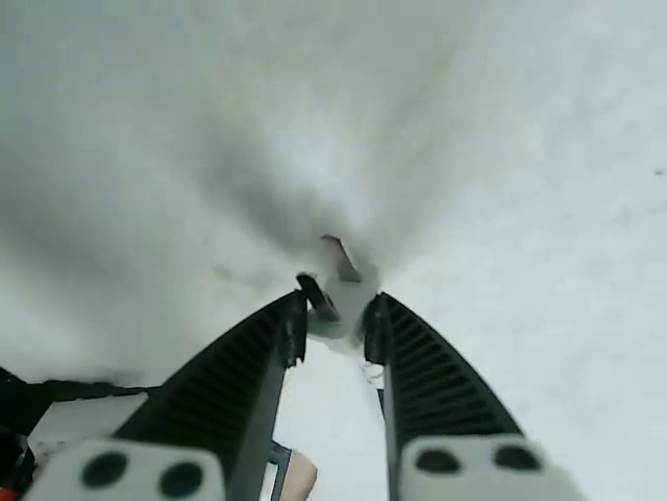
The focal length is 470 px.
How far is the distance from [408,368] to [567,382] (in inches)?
2.76

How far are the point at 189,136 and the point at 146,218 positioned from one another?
30 millimetres

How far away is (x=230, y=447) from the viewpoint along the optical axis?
0.08 metres

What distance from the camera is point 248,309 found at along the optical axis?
14.3 cm

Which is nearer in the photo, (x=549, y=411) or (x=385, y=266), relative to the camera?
(x=385, y=266)

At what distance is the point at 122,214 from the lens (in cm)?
12.7

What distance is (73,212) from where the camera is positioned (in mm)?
129

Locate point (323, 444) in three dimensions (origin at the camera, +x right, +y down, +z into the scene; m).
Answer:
(-0.001, 0.077, 0.183)

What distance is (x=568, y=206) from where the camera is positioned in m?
0.11

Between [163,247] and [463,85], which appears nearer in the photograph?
[463,85]

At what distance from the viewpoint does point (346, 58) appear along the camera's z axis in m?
0.10

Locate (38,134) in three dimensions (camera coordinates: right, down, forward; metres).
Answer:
(-0.071, -0.027, 0.116)

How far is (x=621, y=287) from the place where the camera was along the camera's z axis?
0.12 meters

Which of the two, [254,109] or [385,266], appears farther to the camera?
[385,266]

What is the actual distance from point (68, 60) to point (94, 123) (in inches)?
0.57

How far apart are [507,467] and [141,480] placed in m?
0.06

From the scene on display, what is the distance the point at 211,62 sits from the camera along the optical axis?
0.10 metres

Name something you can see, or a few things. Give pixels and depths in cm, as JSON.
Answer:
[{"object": "plug", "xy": [325, 293], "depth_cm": 13.4}]
